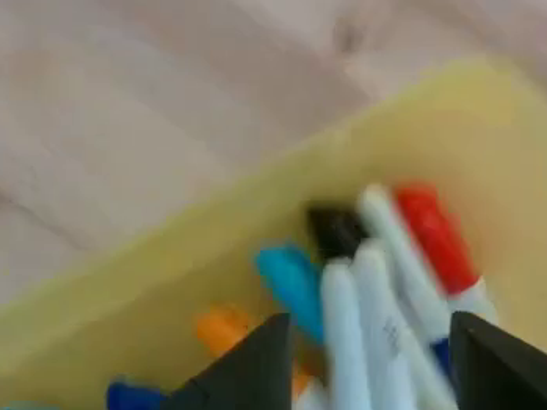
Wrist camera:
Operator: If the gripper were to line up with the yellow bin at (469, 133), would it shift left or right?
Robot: right
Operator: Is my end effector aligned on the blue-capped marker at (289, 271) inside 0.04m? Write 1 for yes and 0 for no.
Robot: 1
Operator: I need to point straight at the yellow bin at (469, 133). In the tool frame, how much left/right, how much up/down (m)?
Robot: 0.036 to the right / 0.034 up
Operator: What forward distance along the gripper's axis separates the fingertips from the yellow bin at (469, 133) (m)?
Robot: 0.081
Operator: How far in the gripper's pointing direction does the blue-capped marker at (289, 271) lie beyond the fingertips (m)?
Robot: 0.044
